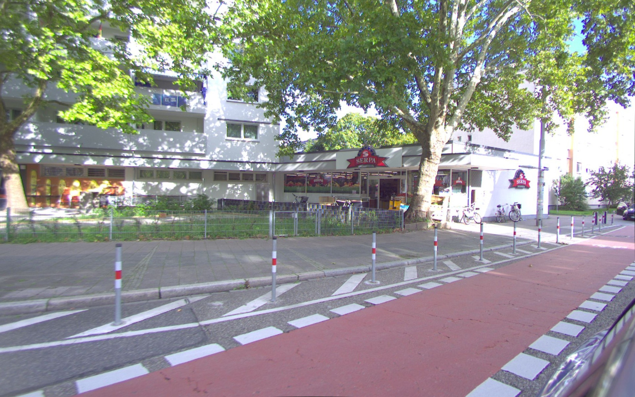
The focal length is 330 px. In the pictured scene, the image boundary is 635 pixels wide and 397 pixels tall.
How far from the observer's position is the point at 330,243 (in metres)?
9.82

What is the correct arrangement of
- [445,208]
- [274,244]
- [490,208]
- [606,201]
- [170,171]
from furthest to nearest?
[606,201] > [170,171] > [490,208] > [445,208] > [274,244]

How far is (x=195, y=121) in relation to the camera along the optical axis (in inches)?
966

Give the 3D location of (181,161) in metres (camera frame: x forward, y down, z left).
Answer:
(21.57, -2.07, 8.68)

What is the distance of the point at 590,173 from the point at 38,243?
55772 millimetres

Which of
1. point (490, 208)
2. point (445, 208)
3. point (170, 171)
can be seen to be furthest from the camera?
point (170, 171)

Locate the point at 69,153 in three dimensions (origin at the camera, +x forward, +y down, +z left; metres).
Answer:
(21.29, -2.59, 15.83)

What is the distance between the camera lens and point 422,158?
14.5 meters

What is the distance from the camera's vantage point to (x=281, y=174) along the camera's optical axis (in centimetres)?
2551

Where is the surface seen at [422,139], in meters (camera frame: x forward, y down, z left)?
(14.74, -2.38, -4.93)

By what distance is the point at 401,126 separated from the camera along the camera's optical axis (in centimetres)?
2213

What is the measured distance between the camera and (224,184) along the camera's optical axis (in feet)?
79.3

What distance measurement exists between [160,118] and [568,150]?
44078mm

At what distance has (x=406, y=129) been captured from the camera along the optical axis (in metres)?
19.5

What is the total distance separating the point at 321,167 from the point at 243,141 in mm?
7172

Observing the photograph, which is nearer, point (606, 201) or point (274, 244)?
point (274, 244)

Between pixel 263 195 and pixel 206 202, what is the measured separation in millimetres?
5014

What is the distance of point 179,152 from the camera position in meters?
23.3

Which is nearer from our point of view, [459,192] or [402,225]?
[402,225]

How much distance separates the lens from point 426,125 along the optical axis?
13708mm

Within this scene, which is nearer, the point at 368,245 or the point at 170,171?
the point at 368,245

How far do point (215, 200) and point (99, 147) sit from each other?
346 inches

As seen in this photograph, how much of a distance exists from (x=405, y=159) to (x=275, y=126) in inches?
454
